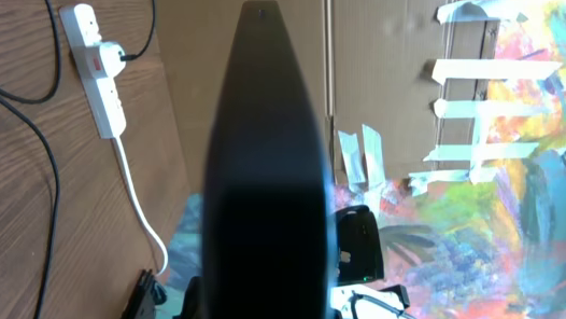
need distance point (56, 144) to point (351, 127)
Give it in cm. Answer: 75.0 cm.
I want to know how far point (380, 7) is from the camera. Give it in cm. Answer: 87.1 cm.
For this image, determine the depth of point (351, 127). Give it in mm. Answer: 1008 mm.
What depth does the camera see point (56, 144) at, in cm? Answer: 45.1 cm.
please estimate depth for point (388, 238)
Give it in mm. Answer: 1194 mm.
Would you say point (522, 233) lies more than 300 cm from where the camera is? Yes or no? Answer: No.
